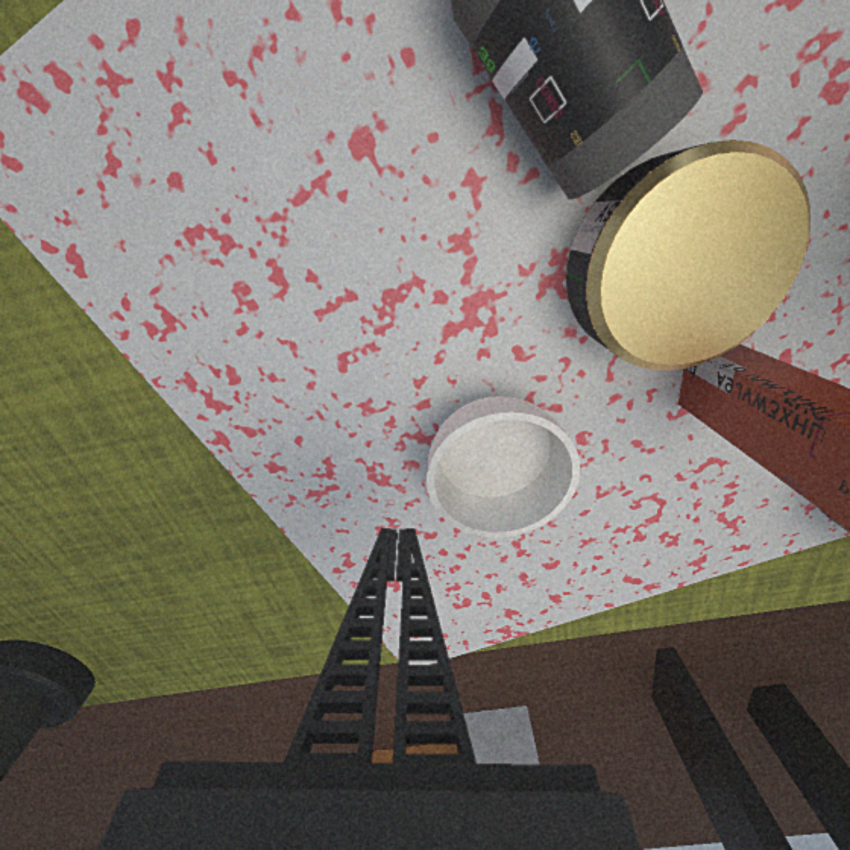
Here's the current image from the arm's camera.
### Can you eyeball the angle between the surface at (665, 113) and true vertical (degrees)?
81 deg

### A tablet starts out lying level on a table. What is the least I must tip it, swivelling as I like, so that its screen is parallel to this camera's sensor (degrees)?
28 deg

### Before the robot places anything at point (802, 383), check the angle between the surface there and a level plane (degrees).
90 deg

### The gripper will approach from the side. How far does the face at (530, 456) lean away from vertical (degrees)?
90 deg

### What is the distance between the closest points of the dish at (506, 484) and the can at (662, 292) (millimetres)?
40 mm

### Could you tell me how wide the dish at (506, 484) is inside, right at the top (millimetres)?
70 mm

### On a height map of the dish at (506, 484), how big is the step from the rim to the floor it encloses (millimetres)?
26 mm

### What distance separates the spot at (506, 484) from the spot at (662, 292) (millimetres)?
126 mm

